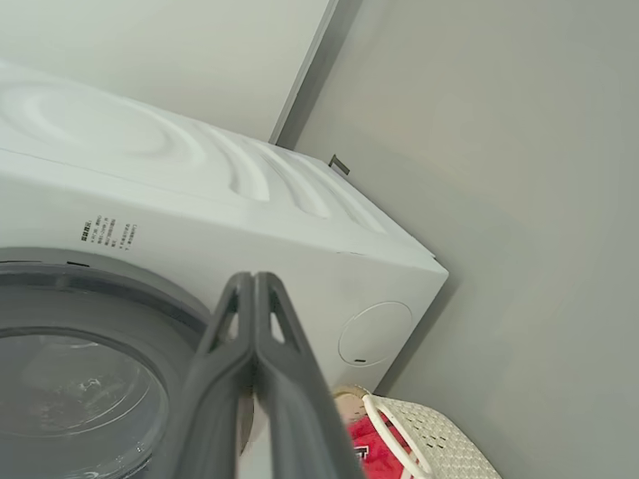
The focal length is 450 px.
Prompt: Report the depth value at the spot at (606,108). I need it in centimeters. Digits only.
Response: 42.9

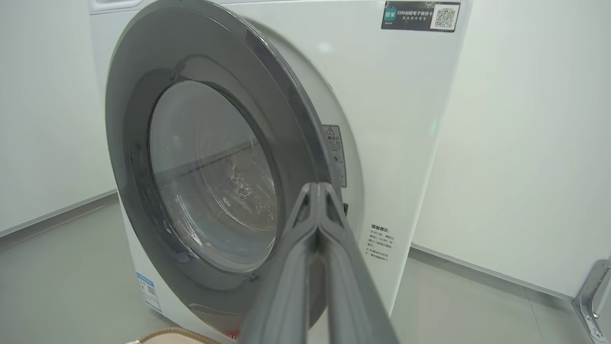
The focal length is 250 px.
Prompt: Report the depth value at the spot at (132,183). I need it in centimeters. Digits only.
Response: 44.8

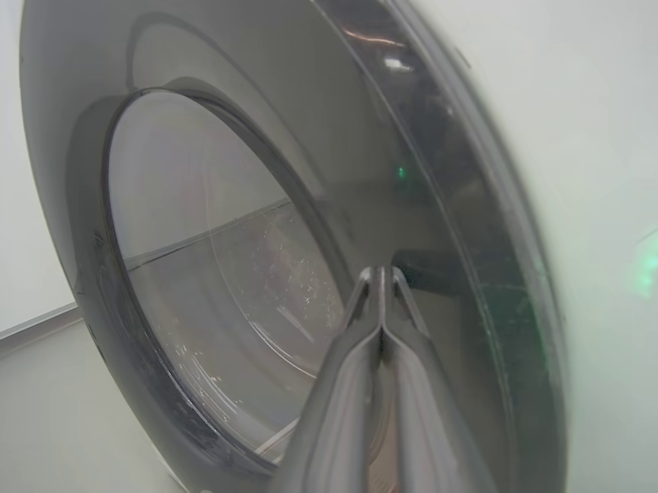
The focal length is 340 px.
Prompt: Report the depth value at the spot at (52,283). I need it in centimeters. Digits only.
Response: 94.1

